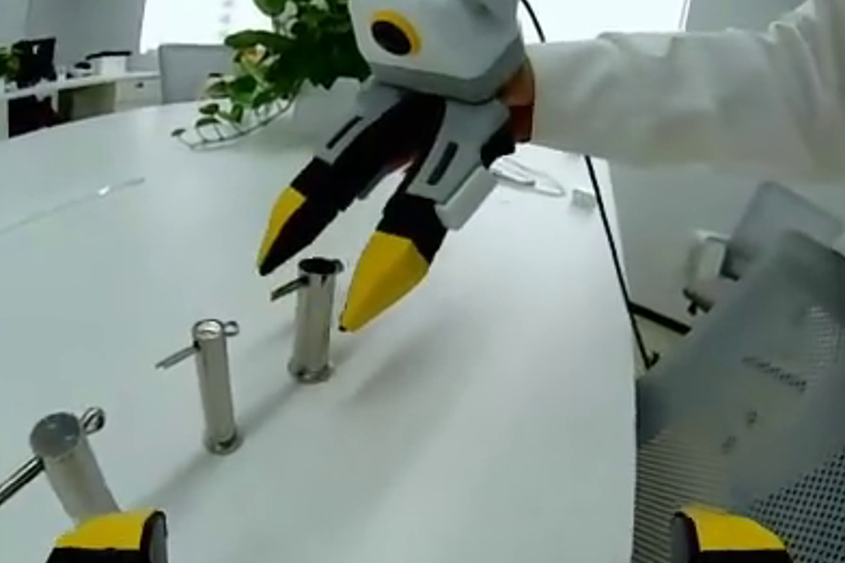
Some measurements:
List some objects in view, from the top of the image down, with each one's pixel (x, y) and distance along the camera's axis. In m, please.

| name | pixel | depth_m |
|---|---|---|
| gray mesh chair | [186, 70] | 1.330 |
| silver metal pin | [315, 283] | 0.215 |
| silver metal pin | [210, 348] | 0.161 |

